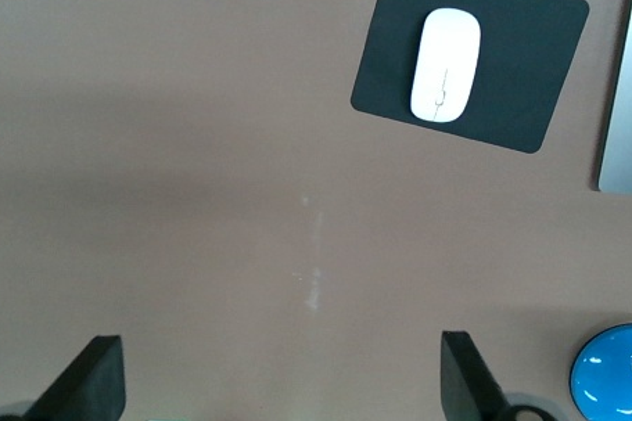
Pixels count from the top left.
(1) After rotating the frame by 180°, which direction from the blue desk lamp, left or right, would you look to find the white mouse?
(A) left
(B) right
Solution: B
(2) Which has less clearance from the photo's bottom edge, the blue desk lamp or the white mouse?
(A) the white mouse
(B) the blue desk lamp
Solution: B
(3) Would turning the camera to the right make the blue desk lamp drift toward the edge of the frame?
(A) no
(B) yes
Solution: A
(4) Laying a cloth over one half of the frame, left or right, which half leaves the white mouse covered?
(A) left
(B) right
Solution: B
